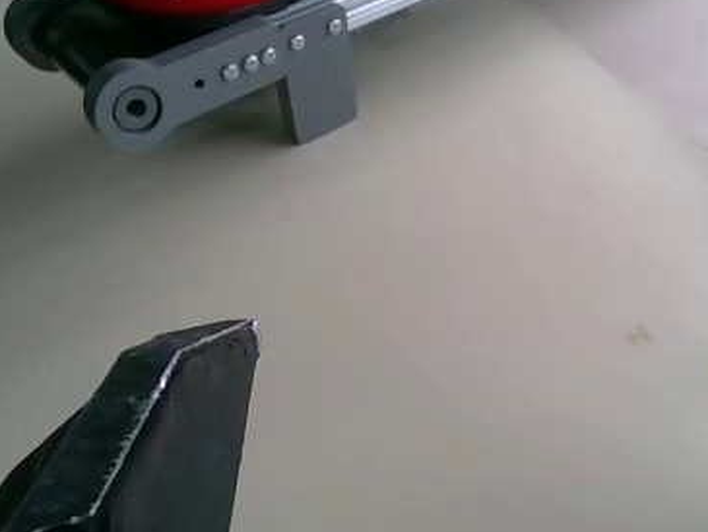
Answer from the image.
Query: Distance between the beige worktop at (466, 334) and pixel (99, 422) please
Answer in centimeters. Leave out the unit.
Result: 26
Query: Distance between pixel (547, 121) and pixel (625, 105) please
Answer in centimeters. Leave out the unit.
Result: 5
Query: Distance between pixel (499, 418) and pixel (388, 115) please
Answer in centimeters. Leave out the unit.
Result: 22
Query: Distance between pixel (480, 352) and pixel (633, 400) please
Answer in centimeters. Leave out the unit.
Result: 6
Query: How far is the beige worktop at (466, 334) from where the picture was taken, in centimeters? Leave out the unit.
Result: 31
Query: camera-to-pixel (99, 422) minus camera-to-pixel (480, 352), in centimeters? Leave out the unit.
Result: -24
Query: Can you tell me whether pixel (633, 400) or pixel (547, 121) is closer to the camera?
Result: pixel (633, 400)
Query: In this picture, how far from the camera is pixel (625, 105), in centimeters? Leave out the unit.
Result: 43
